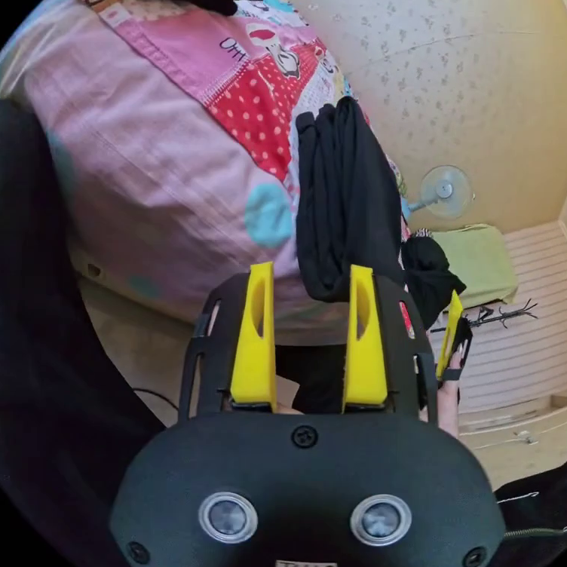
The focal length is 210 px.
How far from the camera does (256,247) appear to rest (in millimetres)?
228

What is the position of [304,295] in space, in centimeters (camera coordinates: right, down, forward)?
(3.2, 1.8, 31.2)

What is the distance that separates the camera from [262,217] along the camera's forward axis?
222 mm

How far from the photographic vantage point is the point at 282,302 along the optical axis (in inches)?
12.83

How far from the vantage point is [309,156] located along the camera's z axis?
10.63 inches

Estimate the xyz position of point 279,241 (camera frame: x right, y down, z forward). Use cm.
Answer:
(-0.5, -4.8, 24.2)

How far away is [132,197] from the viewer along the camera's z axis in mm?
154

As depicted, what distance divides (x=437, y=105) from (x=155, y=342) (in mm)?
2430

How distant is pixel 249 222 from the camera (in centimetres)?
21.3

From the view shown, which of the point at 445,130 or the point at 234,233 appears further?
the point at 445,130

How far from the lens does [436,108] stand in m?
1.055

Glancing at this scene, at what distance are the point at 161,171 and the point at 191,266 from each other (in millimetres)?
122

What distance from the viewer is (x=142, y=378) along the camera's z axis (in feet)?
2.205

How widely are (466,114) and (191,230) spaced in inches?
88.30

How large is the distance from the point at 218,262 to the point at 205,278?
4.7 centimetres

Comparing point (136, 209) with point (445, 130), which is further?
point (445, 130)

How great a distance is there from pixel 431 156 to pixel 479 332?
2.146 m

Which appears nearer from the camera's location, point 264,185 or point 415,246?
point 264,185

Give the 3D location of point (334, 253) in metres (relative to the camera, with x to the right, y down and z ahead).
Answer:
(0.059, -0.035, 0.242)

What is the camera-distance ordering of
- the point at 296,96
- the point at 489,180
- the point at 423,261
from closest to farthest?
1. the point at 296,96
2. the point at 423,261
3. the point at 489,180

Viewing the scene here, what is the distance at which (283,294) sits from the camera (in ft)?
0.999

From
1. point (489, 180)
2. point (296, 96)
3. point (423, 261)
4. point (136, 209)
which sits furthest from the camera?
point (489, 180)

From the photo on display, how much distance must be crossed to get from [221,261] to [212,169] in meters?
0.098
